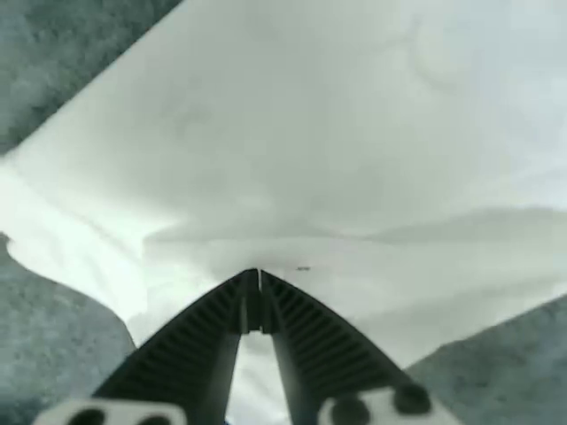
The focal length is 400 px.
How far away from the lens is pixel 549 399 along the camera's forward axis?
0.182 m

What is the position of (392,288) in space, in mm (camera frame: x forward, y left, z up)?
(152, -42, -28)

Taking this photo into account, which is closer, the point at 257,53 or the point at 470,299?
the point at 257,53

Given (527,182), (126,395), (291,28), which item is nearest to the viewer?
(126,395)

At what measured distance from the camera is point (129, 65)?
4.54 inches

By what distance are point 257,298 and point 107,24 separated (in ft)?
0.291

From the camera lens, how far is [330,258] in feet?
0.476

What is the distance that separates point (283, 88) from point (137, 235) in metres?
0.070

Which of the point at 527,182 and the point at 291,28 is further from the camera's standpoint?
the point at 527,182

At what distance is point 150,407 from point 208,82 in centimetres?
8.7

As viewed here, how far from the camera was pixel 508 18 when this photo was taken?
11.4cm

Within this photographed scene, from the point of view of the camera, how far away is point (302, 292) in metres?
0.117

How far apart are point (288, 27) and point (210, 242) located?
0.241 feet

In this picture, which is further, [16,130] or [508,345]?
[508,345]

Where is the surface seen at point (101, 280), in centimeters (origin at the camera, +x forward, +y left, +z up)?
(14.5, 6.5, -2.4)

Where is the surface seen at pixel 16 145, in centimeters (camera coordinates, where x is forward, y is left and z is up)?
(12.4, 8.2, 2.1)

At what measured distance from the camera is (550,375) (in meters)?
0.175

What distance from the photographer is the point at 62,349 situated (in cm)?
15.8

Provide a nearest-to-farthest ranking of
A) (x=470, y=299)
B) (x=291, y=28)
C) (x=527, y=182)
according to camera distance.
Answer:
(x=291, y=28) < (x=527, y=182) < (x=470, y=299)

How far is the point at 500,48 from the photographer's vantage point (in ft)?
0.384

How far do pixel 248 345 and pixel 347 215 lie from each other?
6.4 cm

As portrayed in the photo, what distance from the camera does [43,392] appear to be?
16.7 centimetres

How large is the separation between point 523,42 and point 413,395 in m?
0.104
